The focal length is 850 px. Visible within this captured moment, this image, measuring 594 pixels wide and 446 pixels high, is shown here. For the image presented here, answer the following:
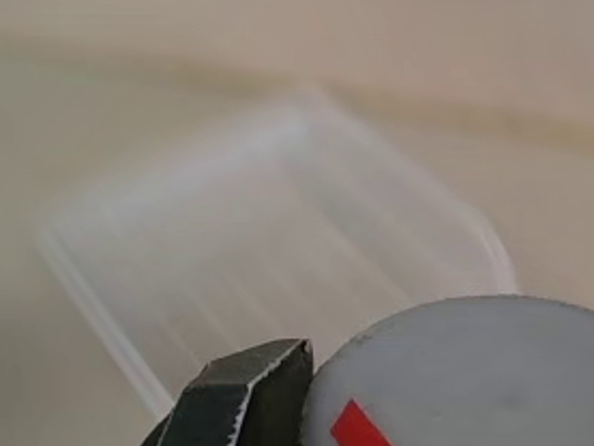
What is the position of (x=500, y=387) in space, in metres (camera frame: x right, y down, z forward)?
(0.023, 0.018, 0.091)

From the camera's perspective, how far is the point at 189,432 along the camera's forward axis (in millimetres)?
74

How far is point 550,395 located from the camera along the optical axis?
0.294 ft

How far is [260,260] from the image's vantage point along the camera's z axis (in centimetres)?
31.0

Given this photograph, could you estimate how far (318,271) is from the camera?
0.302 metres

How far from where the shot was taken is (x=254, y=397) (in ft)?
0.262

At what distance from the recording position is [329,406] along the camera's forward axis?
9.3 cm

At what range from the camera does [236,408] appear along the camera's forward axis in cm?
7.6

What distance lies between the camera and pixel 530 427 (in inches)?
3.35

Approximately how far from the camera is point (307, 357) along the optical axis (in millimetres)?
102
